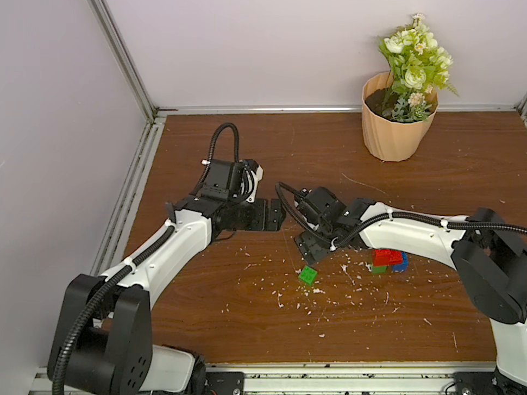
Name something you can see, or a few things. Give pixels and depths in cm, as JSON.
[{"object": "beige ribbed flower pot", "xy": [388, 140], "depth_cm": 100.3}]
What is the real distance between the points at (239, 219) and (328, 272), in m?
0.277
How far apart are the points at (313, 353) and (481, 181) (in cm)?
62.3
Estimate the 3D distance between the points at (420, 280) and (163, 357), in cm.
56.3
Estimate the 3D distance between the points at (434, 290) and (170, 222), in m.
0.605
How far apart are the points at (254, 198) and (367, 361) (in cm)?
39.7
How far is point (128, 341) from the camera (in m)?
0.425
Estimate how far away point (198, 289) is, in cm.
88.7
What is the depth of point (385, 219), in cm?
61.5
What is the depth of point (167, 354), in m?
0.575
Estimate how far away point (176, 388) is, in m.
0.618
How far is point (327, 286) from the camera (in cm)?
88.3
